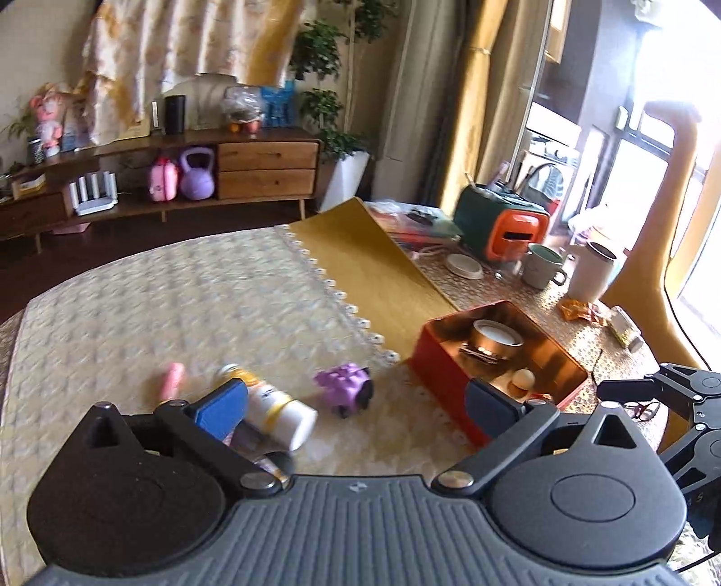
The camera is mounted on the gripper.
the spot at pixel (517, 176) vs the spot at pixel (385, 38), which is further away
spot at pixel (517, 176)
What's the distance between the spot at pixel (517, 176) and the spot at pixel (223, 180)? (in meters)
1.64
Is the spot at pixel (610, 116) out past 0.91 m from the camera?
yes
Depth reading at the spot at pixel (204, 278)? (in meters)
0.51
